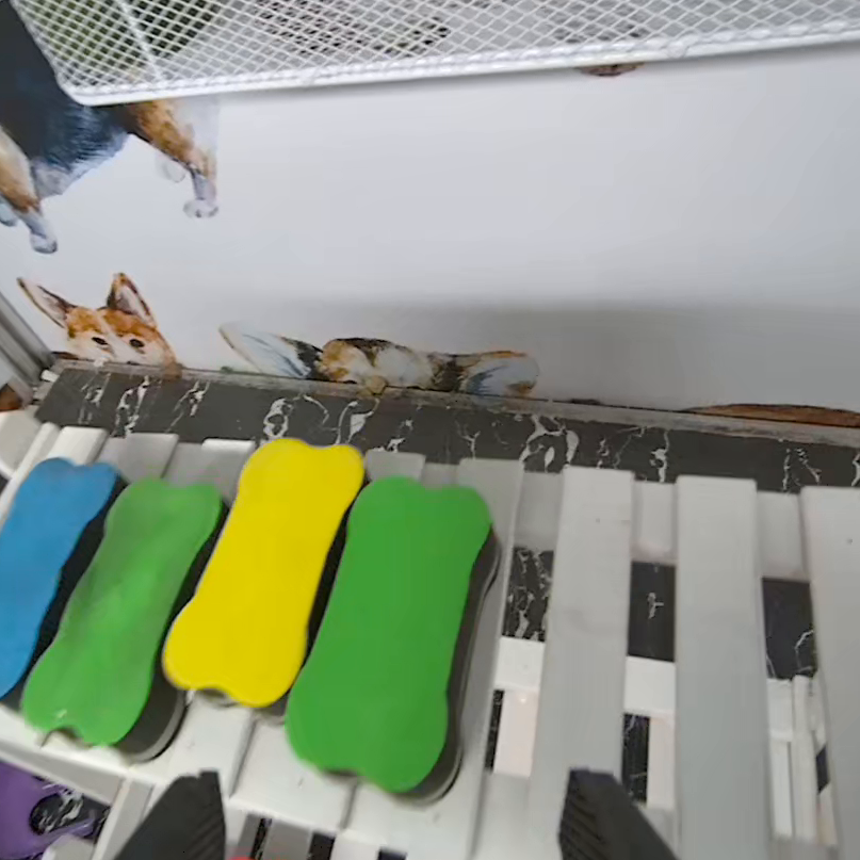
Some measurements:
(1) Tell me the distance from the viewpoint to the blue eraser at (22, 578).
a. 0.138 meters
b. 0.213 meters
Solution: b
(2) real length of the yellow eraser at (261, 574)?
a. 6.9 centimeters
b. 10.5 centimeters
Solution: a
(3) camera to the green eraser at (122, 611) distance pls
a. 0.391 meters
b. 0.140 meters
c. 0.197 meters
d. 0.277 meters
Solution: c
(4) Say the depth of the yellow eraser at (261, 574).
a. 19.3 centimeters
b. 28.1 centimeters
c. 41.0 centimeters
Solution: a
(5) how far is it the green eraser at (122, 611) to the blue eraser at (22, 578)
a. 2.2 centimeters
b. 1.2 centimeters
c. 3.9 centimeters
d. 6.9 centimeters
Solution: c
